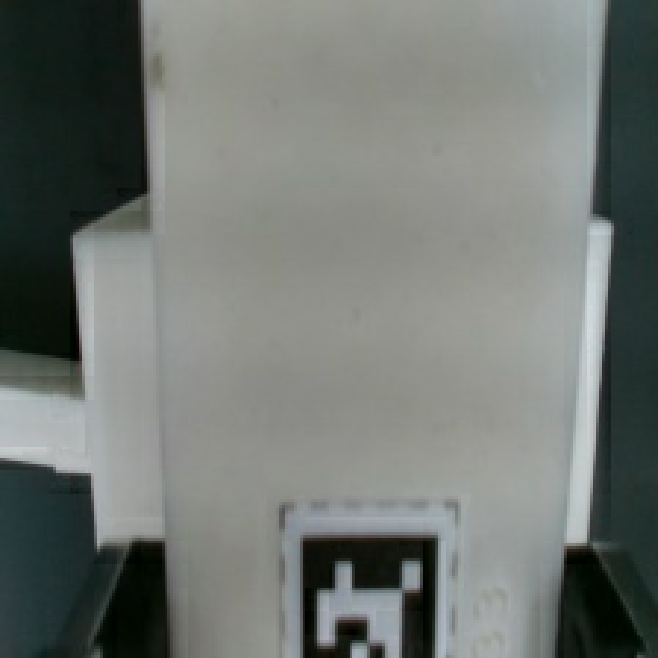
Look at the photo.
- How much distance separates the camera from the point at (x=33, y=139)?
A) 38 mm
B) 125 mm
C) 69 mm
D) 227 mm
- D)
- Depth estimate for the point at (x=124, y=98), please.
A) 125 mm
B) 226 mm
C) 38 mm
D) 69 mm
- B)
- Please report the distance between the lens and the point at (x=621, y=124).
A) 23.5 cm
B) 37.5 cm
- A)
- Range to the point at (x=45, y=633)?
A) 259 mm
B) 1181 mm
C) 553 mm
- A)
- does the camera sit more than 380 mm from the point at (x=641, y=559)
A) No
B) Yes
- A)
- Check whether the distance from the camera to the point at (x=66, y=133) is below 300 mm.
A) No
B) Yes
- B)
